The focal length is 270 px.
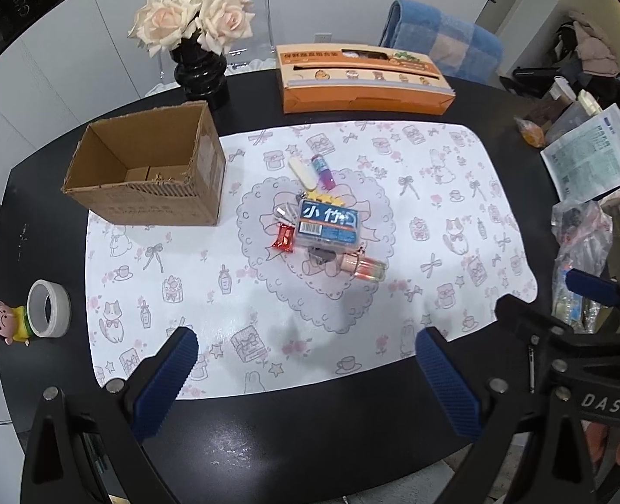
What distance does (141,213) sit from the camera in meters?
0.304

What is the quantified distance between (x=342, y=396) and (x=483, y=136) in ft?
1.952

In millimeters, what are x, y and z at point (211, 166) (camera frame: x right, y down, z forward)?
(-118, -104, 296)

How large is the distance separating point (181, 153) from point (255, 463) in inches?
18.27

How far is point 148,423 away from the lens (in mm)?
65

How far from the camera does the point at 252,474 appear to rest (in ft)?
0.909

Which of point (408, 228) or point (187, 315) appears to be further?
point (408, 228)

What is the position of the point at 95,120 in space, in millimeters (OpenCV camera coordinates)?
(-486, -300, 399)

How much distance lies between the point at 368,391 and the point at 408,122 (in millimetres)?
473

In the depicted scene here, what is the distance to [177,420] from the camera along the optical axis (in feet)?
0.944

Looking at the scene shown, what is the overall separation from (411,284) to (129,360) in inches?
16.94

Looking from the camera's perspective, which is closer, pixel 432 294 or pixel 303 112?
pixel 432 294

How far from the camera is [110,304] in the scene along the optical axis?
316 millimetres

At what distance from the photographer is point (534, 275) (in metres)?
0.396

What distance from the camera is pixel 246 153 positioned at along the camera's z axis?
1.302 feet

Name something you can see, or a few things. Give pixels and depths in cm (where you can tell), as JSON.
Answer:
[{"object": "round black table", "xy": [301, 443], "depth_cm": 29.8}, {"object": "blue label", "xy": [329, 224], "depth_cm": 33.3}, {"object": "red foil candy", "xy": [284, 237], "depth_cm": 35.3}, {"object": "purple lip-balm tube", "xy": [323, 173], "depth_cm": 38.2}, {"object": "peach cap", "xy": [364, 265], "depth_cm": 34.8}, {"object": "open brown cardboard box", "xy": [145, 177]}]

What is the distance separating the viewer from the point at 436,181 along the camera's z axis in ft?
1.373

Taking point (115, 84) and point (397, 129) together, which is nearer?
point (397, 129)
